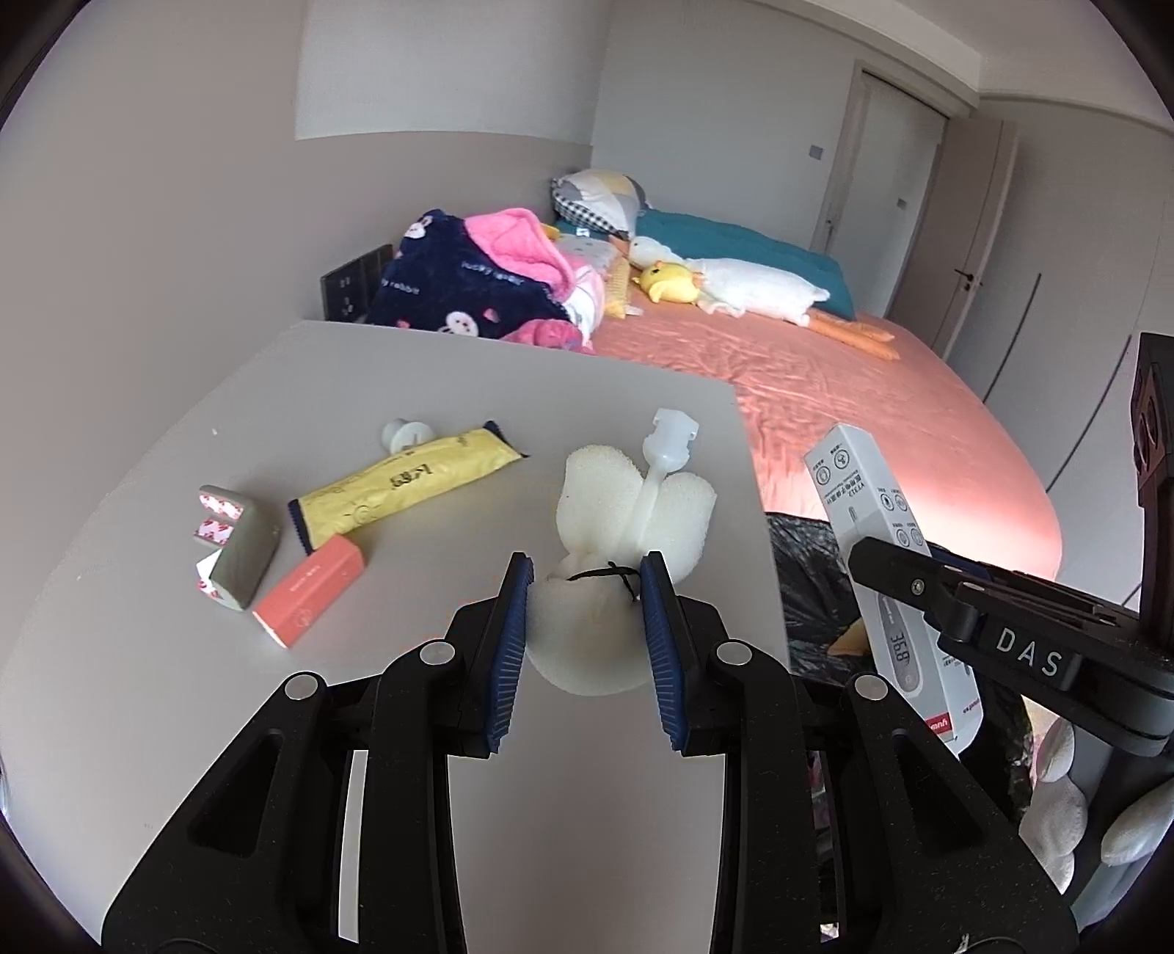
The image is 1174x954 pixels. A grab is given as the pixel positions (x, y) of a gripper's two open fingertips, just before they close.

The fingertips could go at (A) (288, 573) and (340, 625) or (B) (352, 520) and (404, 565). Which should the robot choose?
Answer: A

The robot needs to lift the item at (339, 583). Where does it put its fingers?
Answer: [[268, 658], [368, 547]]

